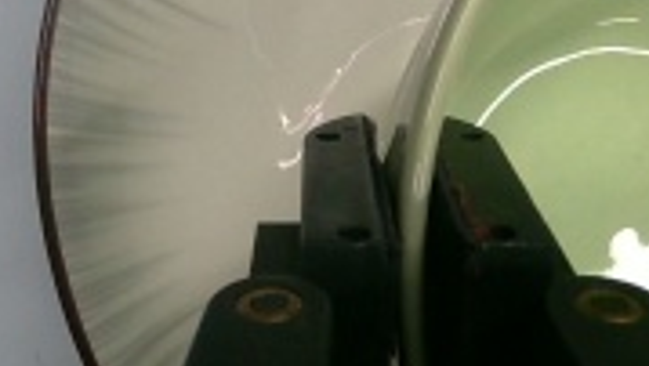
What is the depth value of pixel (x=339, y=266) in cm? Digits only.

8.0

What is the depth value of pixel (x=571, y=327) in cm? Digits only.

7.0

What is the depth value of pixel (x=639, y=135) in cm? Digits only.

18.2

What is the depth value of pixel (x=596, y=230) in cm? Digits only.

18.2

